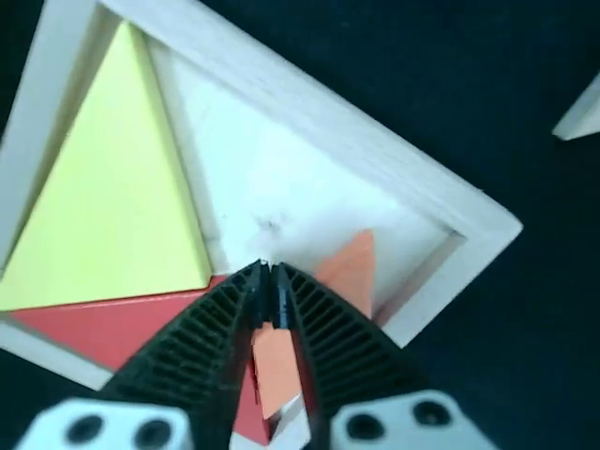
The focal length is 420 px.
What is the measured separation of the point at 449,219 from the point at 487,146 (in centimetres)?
2.1

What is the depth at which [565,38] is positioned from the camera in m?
0.100

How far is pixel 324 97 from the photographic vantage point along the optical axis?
0.345 feet

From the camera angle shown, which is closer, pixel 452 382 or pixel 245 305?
pixel 245 305

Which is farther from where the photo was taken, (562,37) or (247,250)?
(247,250)

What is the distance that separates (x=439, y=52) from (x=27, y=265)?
0.127 m

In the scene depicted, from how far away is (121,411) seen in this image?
0.074m

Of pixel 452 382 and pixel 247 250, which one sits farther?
pixel 452 382

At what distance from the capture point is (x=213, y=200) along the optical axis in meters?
0.119

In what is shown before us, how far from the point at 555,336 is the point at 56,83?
0.163 metres

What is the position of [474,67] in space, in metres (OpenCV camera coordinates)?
(0.044, -0.037, 0.103)

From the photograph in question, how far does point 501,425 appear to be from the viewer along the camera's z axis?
15.6cm

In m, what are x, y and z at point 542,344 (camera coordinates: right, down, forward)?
(0.081, 0.041, 0.140)

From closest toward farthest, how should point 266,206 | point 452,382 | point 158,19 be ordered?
point 158,19 → point 266,206 → point 452,382

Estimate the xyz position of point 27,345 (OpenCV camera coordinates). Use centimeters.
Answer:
(-8.8, 4.2, 14.1)

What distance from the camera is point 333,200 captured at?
11.9cm

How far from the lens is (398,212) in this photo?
119mm

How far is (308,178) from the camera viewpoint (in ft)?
0.381

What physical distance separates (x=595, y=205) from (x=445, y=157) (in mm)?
46

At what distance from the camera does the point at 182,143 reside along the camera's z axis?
11.2 centimetres

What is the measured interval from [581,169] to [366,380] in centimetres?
8.2

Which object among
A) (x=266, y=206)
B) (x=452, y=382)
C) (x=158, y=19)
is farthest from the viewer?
(x=452, y=382)

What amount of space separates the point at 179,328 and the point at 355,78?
2.87 inches
